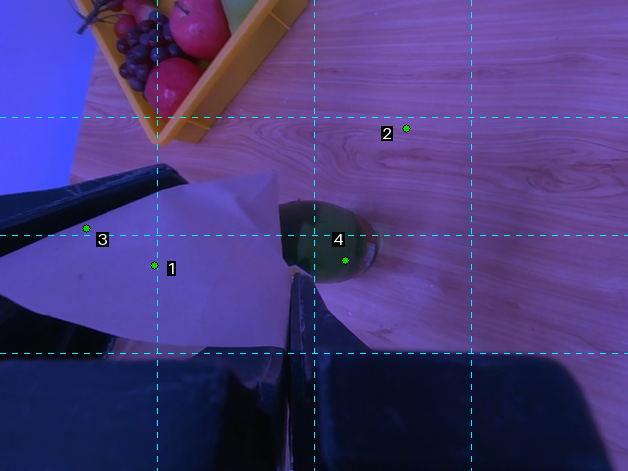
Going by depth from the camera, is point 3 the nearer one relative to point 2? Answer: Yes.
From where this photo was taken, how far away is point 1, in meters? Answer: ~0.114 m.
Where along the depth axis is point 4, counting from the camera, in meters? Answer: ~0.341 m.
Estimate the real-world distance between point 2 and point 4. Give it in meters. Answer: ~0.141 m.
